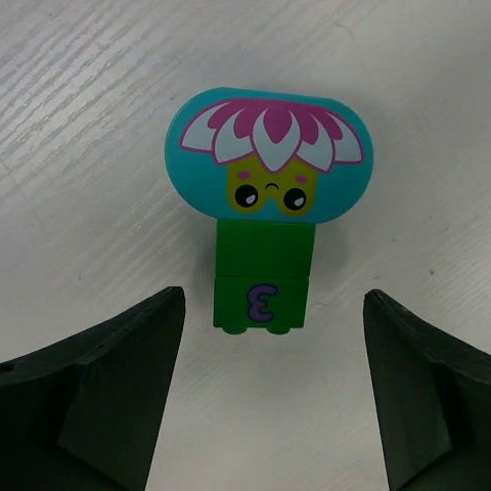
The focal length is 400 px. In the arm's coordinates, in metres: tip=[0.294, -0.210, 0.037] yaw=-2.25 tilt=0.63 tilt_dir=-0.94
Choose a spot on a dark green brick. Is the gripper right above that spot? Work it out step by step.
Dark green brick: pixel (264, 282)
Going straight down, the gripper lands at: (270, 297)
Offset right in the image ≈ -0.004 m
Offset up in the image ≈ 0.011 m
Image right, in the arm's axes = (cos(yaw), sin(yaw)) = (cos(-2.25), sin(-2.25)) = (-0.628, -0.778)
Image up, in the arm's axes = (-sin(yaw), cos(yaw)) = (0.778, -0.628)
Move = offset right × image right + offset up × image up = -0.004 × (-0.628, -0.778) + 0.011 × (0.778, -0.628) = (0.011, -0.004) m
Goal = tip + move = (0.294, -0.210) + (0.011, -0.004) = (0.305, -0.214) m
Length of the move = √(0.011² + (-0.004)²) = 0.012 m
Lined up (within 0.02 m)? 0.012 < 0.02, so yes
